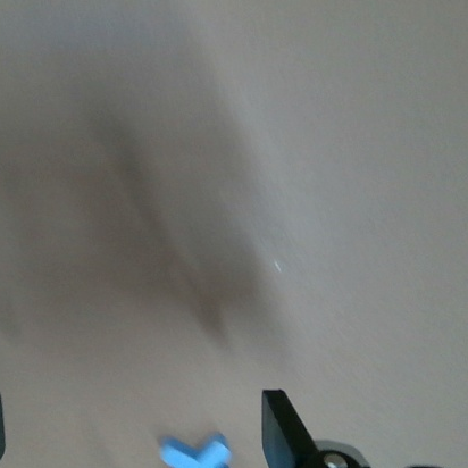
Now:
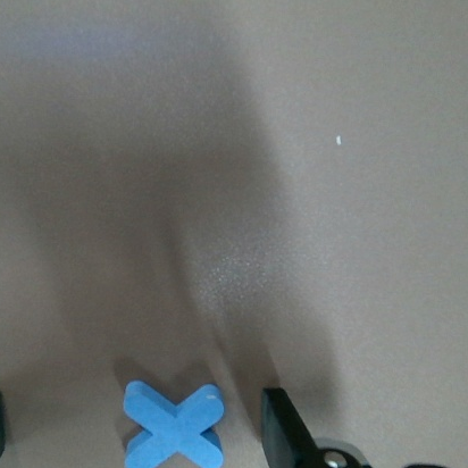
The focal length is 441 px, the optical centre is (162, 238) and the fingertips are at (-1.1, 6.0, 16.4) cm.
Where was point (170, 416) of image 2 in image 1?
[195, 461]
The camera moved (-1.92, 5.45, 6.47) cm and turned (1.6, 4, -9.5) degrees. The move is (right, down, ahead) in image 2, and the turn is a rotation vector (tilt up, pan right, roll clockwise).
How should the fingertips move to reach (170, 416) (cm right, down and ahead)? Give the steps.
Same point in image 1: (195, 461)
Lens distortion: small
With the camera's turn undone = (195, 461) rotated by (-1.6, -4, 9.5) degrees = (126, 477)
Disparity in y = 477 - 416 = 61 px
Pixels from centre = 477 - 238 = 239 px
Depth = (focal length * move down - pixels from centre * move ahead) / disparity = (441 * 5.45 - 239 * 6.47) / 61 = (2403.45 - 1546.33) / 61 = 857.12 / 61 = 14.1 cm
Right of the camera = (x - centre x) * depth / focal length = (170 - 162) * 14.1 / 441 = 0.3 cm
Down from the camera = (y - centre y) * depth / focal length = (416 - 238) * 14.1 / 441 = 5.7 cm
Offset = (right, down, depth) - fingertips = (0.3, 5.7, 14.1) - (-1.1, 6.0, 16.4) = (1.4, -0.3, -2.3) cm
Between the fingers? yes
